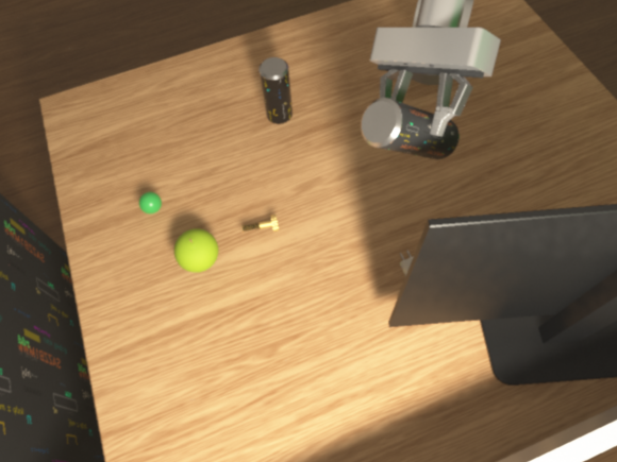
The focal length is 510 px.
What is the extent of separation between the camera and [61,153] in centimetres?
97.3

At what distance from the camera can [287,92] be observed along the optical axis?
0.917m

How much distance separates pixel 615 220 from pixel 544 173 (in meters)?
0.495

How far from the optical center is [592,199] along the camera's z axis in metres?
0.894

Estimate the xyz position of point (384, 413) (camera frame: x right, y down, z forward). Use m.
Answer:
(0.110, 0.265, 0.752)

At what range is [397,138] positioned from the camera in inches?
20.83

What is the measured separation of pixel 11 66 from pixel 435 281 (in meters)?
2.062

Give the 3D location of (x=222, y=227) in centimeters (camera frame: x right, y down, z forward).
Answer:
(-15.2, -0.6, 89.1)

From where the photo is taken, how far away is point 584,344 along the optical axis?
777 millimetres

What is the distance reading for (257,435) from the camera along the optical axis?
2.438 ft

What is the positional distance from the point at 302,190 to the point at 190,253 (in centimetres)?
23.8

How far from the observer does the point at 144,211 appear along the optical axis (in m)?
0.887

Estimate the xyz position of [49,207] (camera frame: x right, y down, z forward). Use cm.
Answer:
(-87.1, -7.9, 167.6)

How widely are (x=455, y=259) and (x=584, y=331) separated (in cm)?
33.8

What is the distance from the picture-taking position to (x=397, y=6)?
1121 millimetres

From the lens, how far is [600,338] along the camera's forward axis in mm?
780
